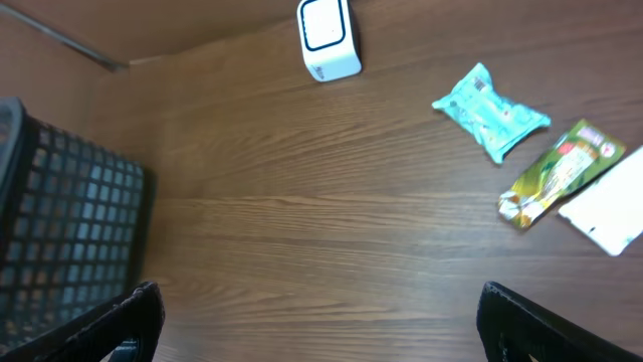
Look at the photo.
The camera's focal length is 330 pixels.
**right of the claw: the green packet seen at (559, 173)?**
yes

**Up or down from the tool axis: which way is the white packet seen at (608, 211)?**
It's down.

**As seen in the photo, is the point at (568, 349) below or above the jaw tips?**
The point at (568, 349) appears below the jaw tips in the photo.

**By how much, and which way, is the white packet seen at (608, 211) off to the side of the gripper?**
Something like 0.319 metres to the right.

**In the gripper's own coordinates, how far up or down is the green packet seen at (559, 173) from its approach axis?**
It's 0.073 metres down.

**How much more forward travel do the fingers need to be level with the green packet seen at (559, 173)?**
I'd say 0.262 metres.

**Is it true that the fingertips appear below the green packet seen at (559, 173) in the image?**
Yes.

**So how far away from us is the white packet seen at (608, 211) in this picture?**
Maybe 0.358 metres.

